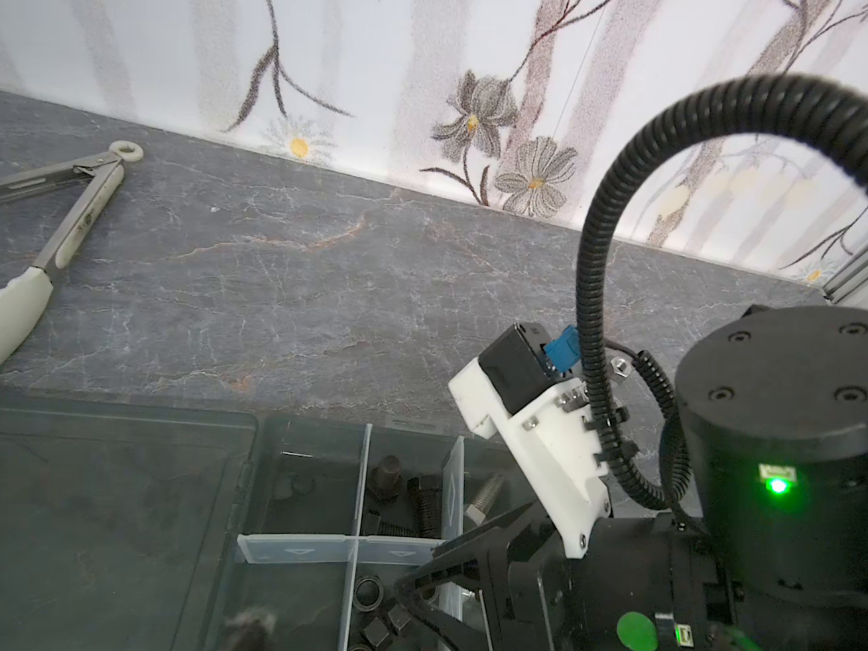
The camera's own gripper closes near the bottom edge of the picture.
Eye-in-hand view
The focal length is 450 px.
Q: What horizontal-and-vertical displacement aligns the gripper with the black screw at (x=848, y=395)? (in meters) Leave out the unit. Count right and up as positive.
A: [0.08, 0.04]
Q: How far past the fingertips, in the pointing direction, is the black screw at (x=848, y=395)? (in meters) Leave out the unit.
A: 0.03
